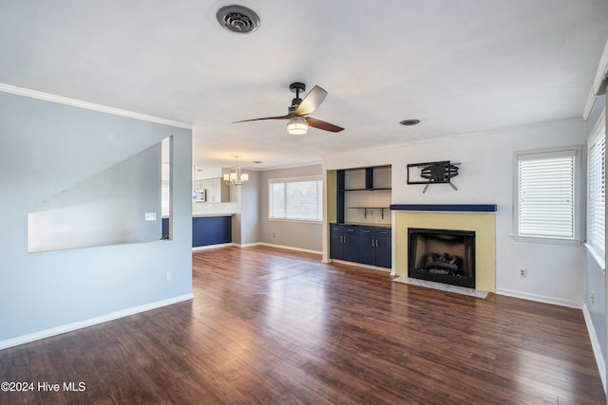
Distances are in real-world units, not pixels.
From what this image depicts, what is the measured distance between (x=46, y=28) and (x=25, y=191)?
1.87m

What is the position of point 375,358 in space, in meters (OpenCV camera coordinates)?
(0.65, 1.42, 2.67)

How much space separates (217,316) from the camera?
3613mm

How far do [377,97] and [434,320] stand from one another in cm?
267

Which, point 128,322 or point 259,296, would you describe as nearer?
point 128,322

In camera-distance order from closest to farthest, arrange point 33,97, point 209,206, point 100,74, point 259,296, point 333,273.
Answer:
point 100,74, point 33,97, point 259,296, point 333,273, point 209,206

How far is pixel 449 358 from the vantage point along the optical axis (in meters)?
2.64

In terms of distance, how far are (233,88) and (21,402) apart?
2.94m

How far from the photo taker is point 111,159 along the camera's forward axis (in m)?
3.48

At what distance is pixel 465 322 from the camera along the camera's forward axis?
346 cm

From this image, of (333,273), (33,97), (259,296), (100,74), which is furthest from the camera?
(333,273)

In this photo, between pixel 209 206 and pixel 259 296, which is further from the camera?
pixel 209 206

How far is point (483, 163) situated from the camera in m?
4.64

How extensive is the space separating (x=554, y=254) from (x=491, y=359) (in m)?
2.38

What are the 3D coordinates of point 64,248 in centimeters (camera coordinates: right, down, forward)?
(-303, 59, 370)

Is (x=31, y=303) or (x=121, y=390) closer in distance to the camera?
(x=121, y=390)

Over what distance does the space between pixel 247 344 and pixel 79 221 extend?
279 centimetres

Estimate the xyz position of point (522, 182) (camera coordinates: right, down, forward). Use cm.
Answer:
(324, -29, 433)

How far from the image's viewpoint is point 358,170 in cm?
680

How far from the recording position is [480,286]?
15.2ft

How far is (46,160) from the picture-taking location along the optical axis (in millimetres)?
3059

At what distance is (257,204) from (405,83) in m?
7.35

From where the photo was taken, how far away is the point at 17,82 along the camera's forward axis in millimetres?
2680
